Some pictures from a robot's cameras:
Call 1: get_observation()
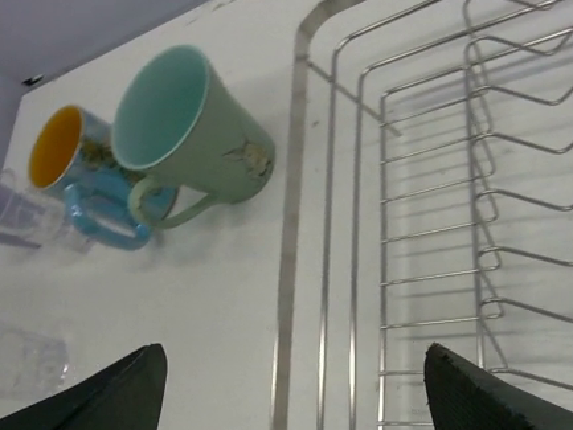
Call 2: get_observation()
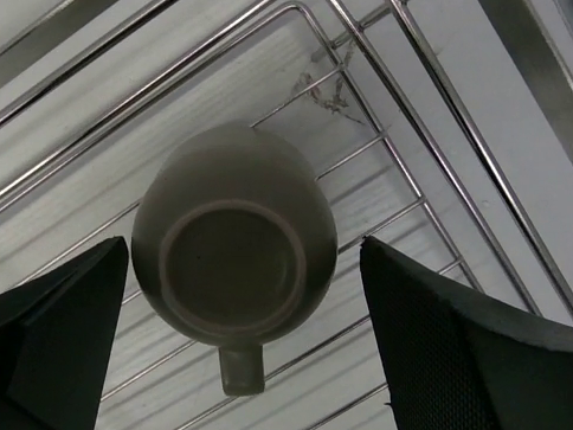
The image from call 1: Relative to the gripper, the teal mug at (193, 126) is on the left.
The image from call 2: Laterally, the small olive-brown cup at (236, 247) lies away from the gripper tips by 0.1 cm left.
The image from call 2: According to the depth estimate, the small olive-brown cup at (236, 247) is 12.4 cm from the camera.
